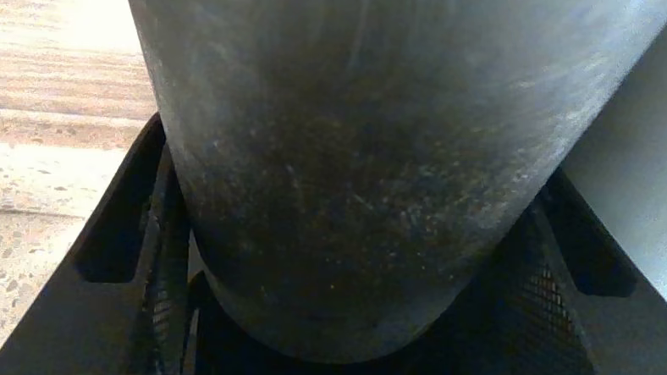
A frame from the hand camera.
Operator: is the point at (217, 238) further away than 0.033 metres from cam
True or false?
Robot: true
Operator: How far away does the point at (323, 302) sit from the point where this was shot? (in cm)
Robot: 7.2 centimetres
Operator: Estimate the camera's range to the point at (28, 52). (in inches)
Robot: 7.3 inches
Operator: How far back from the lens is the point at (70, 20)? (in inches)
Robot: 7.2 inches
